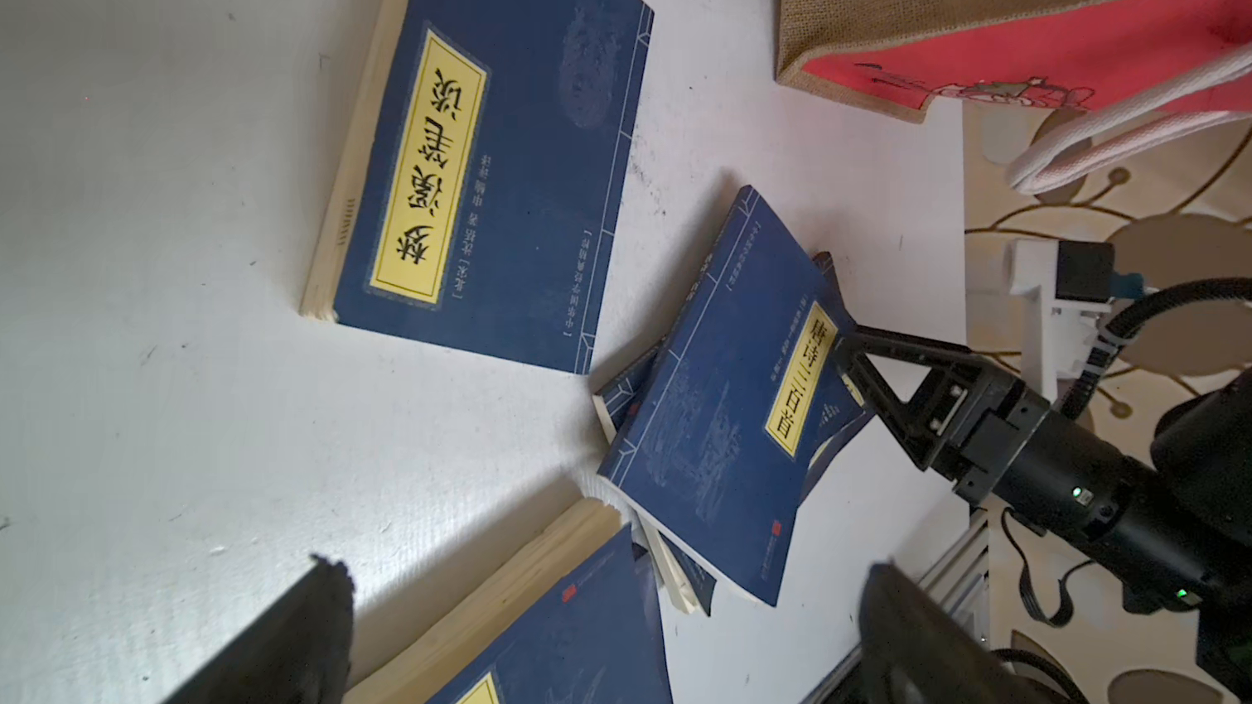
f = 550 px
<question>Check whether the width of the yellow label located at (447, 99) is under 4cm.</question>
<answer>Yes.</answer>
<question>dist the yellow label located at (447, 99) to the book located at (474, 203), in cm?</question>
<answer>3.9</answer>
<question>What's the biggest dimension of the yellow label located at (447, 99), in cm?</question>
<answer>9.2</answer>
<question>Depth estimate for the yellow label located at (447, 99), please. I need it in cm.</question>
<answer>21.4</answer>
